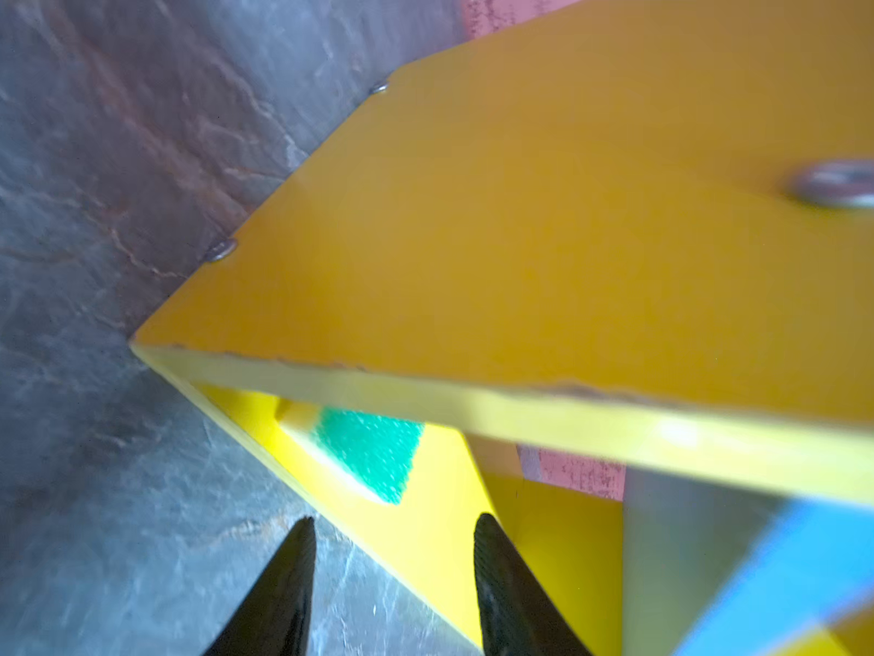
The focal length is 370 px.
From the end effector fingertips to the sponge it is 4.9 centimeters.
